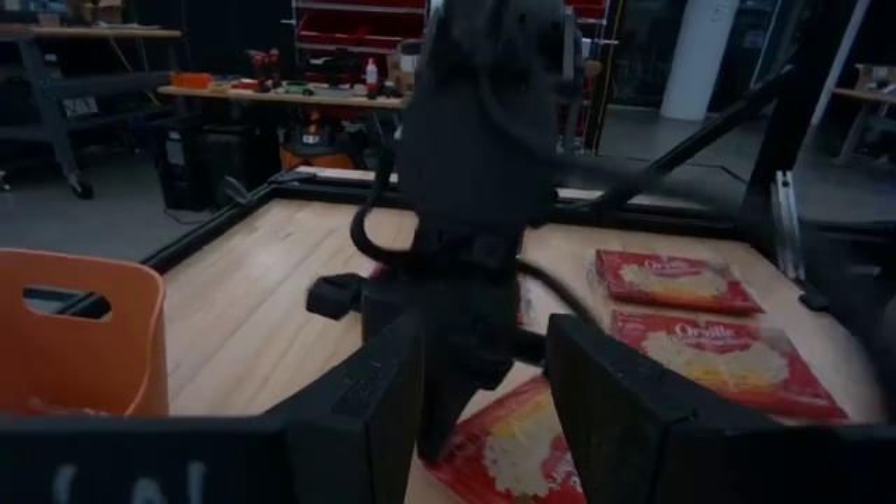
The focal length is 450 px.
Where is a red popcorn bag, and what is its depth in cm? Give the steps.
Location: (692, 284)
Opposite edges: (600, 273), (746, 290)
Size in the image = √((746 − 600)² + (290 − 273)²) = 147 px
Actual size ≈ 16.2 cm
Depth = focal length × actual size ÷ size in the image = 450 × 16.2 ÷ 147 = 49.6 cm
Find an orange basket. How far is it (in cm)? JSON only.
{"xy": [81, 364], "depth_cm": 29.3}
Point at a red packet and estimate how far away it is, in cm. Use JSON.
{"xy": [506, 464], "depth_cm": 28.9}
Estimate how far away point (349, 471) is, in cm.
5.1
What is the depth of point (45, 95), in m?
2.96
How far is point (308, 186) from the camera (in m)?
0.72
